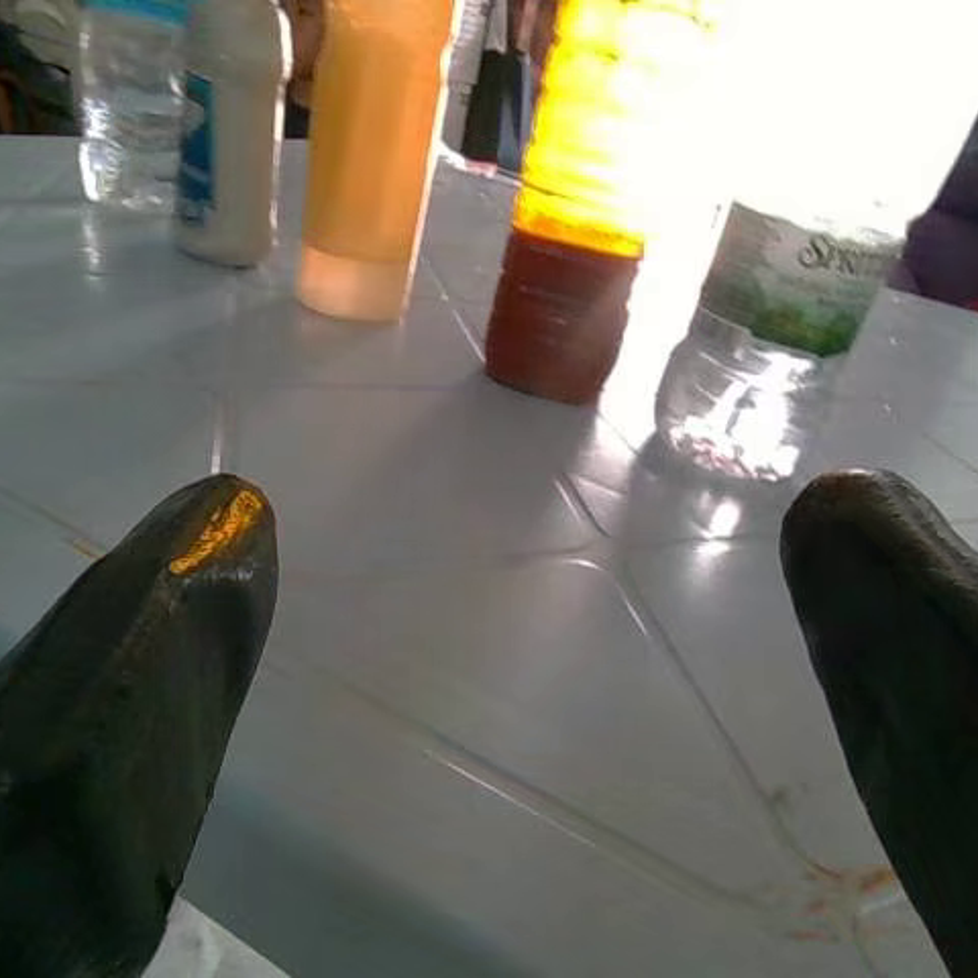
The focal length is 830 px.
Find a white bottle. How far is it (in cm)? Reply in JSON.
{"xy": [241, 45], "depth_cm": 38.2}
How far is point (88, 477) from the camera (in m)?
0.234
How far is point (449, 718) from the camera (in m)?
0.180
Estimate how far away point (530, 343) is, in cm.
34.9
